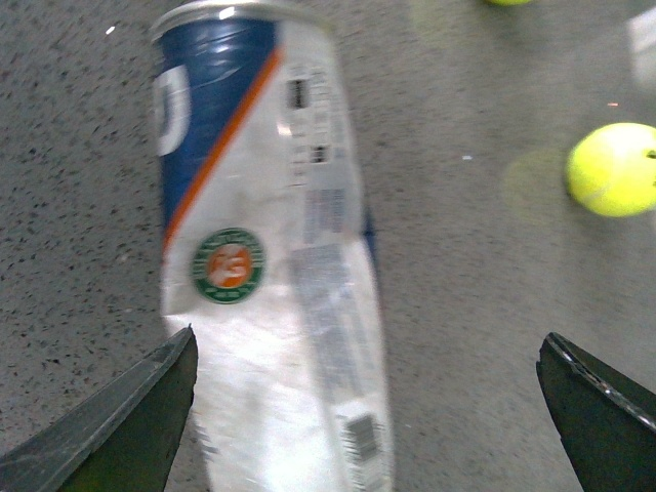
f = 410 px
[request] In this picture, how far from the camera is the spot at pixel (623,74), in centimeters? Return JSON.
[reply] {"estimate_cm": 38.5}
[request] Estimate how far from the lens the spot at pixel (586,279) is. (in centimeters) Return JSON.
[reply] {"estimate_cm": 33.3}
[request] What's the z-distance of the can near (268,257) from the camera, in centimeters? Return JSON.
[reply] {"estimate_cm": 15.0}
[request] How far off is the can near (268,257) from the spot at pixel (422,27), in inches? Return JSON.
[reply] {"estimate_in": 8.5}
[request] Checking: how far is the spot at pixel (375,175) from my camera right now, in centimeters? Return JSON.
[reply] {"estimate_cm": 24.6}
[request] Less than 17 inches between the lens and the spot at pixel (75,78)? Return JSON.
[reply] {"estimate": true}
